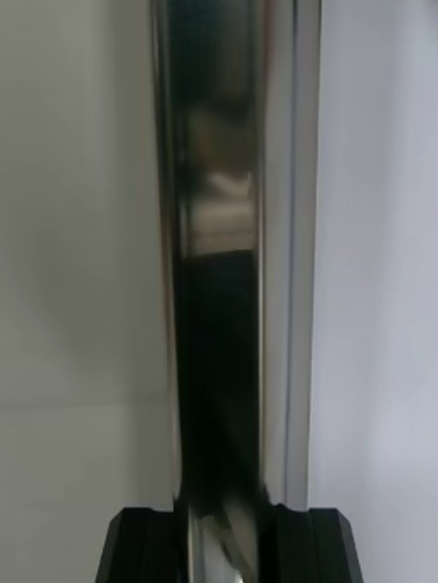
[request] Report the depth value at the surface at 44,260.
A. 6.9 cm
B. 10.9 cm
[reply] B.
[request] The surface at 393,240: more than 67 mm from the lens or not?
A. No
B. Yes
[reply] B.
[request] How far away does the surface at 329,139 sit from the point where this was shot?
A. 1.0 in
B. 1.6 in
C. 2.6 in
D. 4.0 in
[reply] D.
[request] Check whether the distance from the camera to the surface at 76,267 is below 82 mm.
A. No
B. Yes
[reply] A.
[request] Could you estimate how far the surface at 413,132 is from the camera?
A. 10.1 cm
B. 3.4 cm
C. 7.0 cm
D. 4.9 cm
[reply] A.
